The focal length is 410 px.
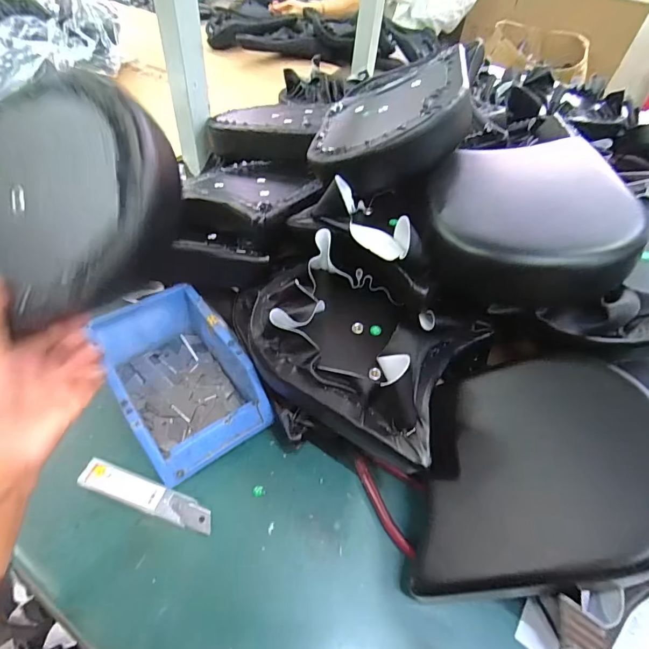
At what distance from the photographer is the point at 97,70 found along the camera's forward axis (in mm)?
826

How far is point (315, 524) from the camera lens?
1.263ft

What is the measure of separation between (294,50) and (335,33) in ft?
0.396

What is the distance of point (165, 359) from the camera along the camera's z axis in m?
0.477

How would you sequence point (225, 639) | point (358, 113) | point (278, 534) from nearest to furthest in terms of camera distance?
point (225, 639) → point (278, 534) → point (358, 113)

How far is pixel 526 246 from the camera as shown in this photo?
0.332 m

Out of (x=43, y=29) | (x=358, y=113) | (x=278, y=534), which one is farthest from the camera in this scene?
(x=43, y=29)

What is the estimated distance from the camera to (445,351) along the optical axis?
387mm

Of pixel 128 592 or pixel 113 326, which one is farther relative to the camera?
pixel 113 326

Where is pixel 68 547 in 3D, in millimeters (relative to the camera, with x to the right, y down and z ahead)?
(-220, 191, 353)

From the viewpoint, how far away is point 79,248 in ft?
0.862

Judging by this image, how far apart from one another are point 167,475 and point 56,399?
119 millimetres

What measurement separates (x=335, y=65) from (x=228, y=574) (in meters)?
1.192

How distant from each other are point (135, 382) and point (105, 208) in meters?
0.251

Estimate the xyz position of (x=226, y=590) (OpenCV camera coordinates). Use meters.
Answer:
(-0.082, 0.222, 0.343)

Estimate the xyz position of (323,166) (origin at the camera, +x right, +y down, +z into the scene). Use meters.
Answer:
(-0.001, -0.162, 0.420)

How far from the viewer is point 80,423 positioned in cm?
41.2

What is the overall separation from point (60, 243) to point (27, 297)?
0.044 m

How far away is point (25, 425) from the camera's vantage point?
0.263 metres

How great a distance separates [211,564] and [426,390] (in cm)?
23.9

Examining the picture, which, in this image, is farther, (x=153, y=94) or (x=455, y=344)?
(x=153, y=94)

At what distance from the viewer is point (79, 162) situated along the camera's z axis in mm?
272

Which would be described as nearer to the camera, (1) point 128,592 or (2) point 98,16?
(1) point 128,592
